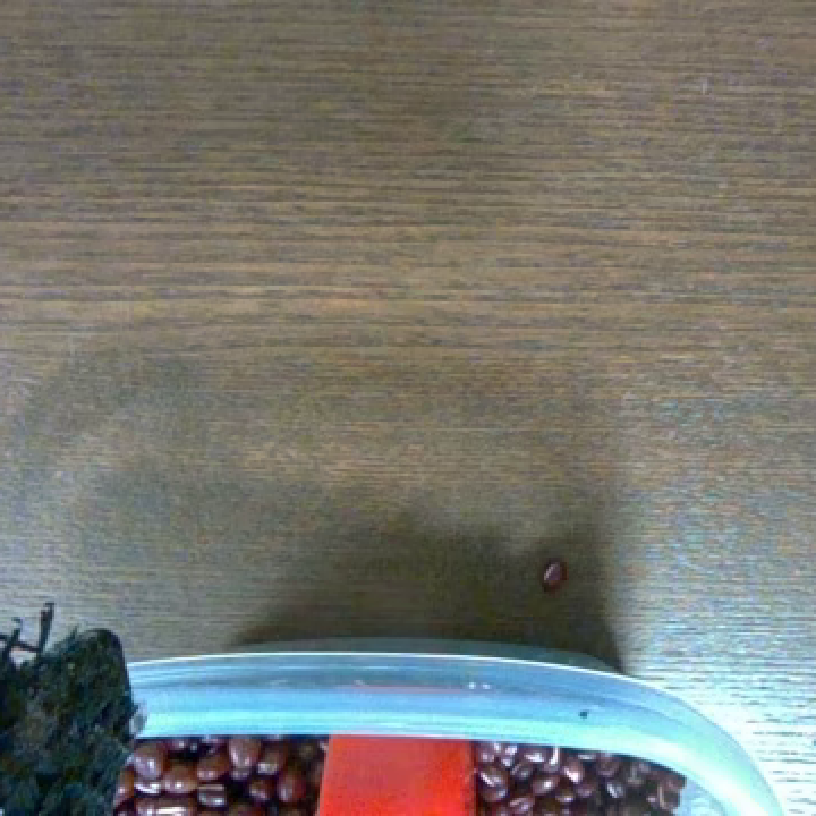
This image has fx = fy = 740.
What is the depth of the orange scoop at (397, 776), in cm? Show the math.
Real size ≈ 3.1 cm
Edges: (323, 776), (472, 776)
Size in pixels = 472 − 323 = 149 px
Depth = focal length × real size ÷ size in pixels = 740 × 3.1 ÷ 149 = 15.4 cm
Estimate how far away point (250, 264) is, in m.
0.199
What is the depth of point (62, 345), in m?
0.201
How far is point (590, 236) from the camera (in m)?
0.196
